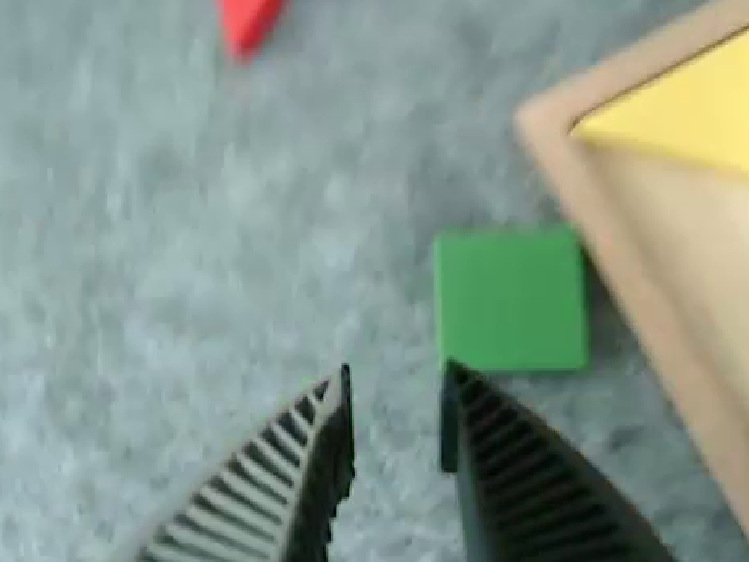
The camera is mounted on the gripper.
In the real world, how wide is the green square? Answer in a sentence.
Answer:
Measured across, the green square comes to 0.035 metres.
